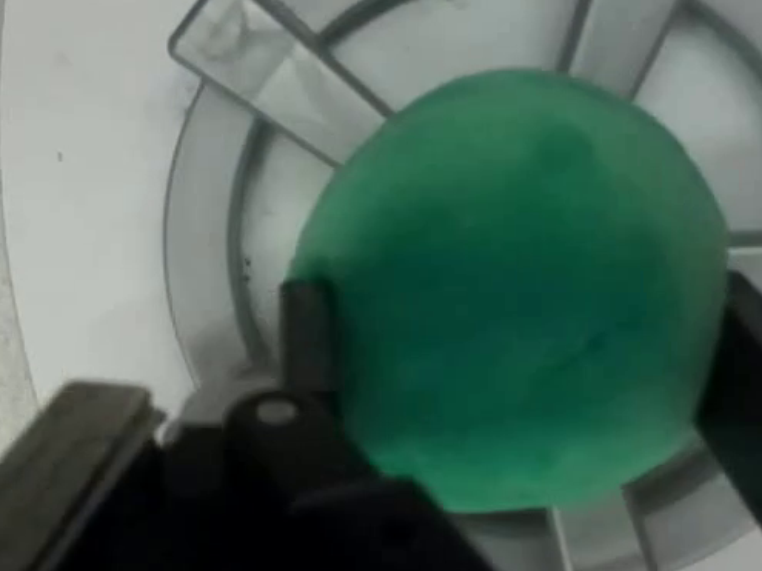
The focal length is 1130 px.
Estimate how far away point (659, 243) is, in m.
0.147
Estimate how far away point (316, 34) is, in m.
0.204
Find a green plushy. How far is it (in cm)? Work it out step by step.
Location: (514, 243)
Edge pixels: (448, 85), (597, 494)
Span in pixels = √((597 − 448)² + (494 − 85)²) = 435 px
Physical span ≈ 6.1 cm
Distance = focal length × physical span ÷ span in pixels = 1130 × 6.1 ÷ 435 = 15.8 cm
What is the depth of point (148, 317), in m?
0.227
